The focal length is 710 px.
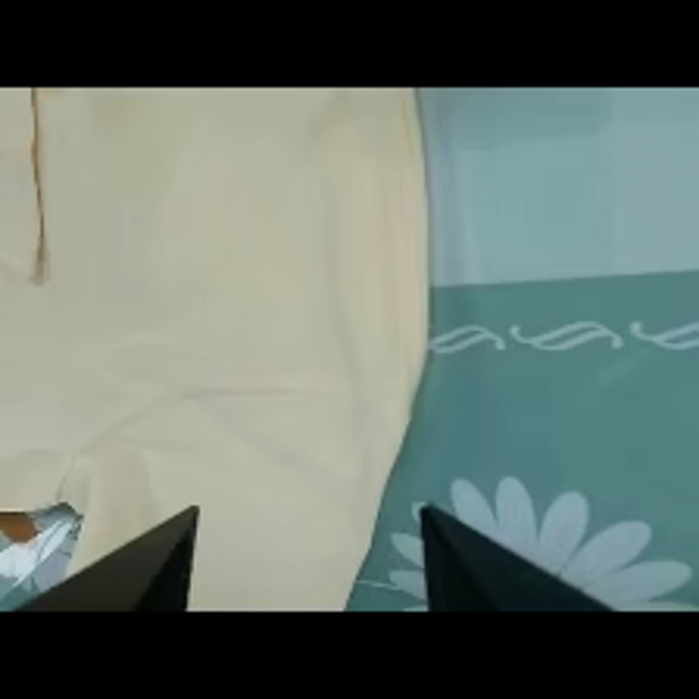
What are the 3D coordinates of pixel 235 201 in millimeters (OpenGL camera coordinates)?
(-24, 68, -259)

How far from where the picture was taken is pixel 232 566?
353 millimetres

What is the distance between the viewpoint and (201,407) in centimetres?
31.9

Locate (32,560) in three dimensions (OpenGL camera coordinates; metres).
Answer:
(-0.168, -0.107, -0.446)

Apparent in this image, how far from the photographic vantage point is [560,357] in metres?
0.234

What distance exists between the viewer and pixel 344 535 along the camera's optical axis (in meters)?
0.312

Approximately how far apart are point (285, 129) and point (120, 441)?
0.182 metres

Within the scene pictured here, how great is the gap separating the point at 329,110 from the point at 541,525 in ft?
0.542

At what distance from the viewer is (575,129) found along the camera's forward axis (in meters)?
0.200

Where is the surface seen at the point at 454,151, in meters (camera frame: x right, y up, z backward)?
(0.046, 0.072, -0.218)

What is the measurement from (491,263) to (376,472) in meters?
0.101

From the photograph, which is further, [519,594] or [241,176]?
[241,176]

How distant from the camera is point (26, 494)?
1.337ft

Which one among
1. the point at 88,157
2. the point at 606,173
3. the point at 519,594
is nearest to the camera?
the point at 519,594

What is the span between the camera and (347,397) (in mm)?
281

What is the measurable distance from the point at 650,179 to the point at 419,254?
7.1 cm

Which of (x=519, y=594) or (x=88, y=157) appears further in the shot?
(x=88, y=157)

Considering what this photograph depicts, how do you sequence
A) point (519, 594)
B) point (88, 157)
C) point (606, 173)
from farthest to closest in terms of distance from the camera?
point (88, 157), point (606, 173), point (519, 594)

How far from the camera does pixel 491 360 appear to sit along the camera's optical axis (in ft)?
0.805

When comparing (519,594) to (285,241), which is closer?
(519,594)

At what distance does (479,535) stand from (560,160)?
0.363ft

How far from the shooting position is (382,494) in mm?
293

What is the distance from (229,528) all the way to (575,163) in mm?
222
